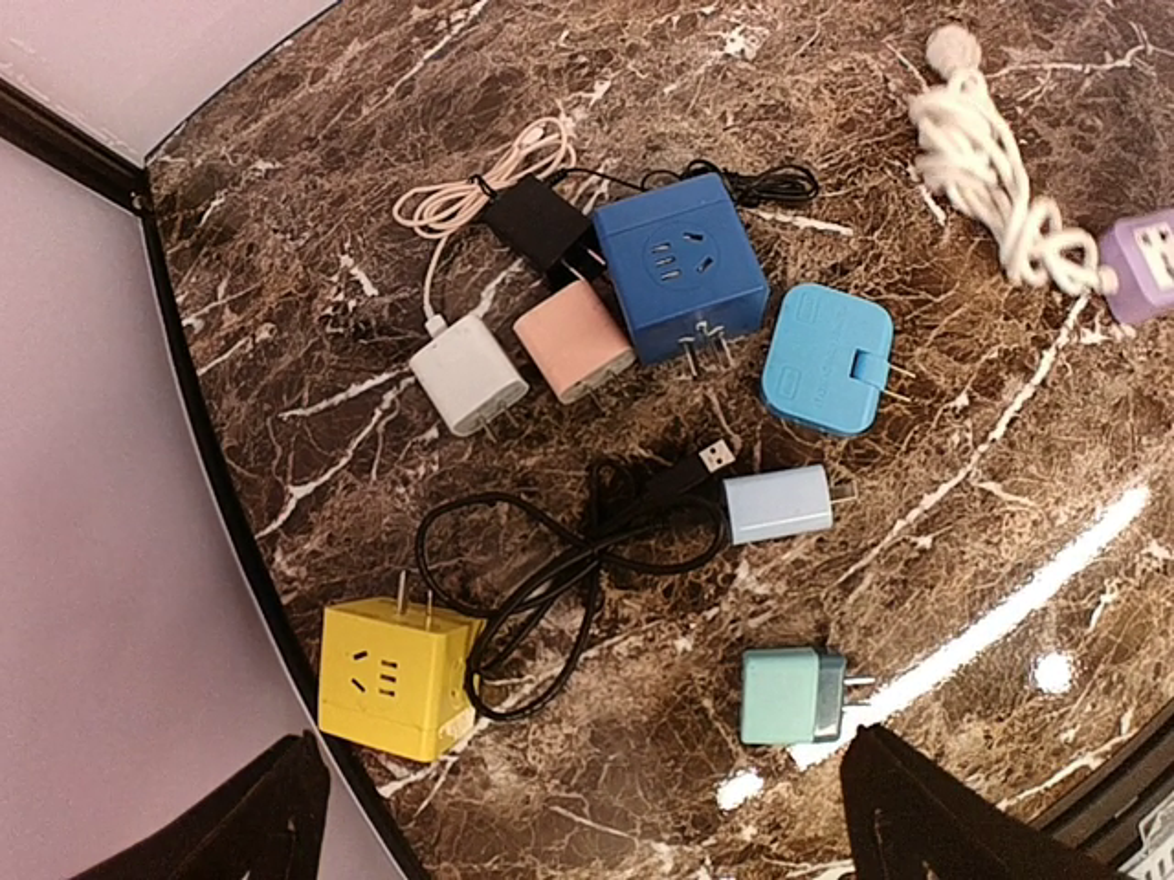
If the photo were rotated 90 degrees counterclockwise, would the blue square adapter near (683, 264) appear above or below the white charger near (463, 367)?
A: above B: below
A
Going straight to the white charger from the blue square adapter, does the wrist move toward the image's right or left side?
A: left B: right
A
